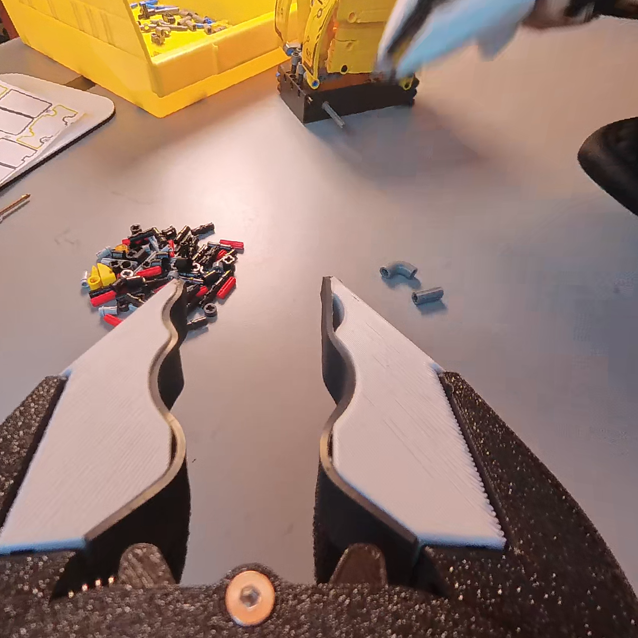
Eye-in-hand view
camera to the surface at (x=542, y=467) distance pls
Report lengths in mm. 80 millimetres
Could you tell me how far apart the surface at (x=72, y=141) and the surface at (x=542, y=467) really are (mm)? 399 millimetres
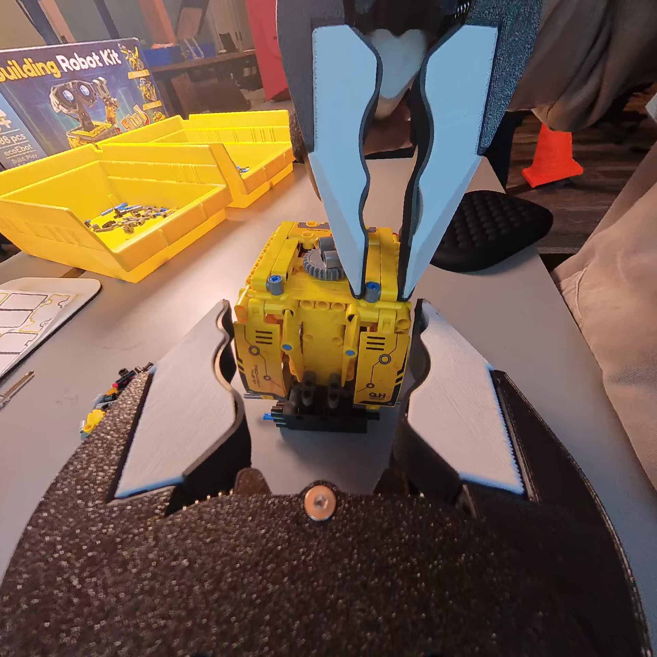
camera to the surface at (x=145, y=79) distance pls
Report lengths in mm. 539 millimetres
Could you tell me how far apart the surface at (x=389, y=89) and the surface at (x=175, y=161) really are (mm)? 435 millimetres
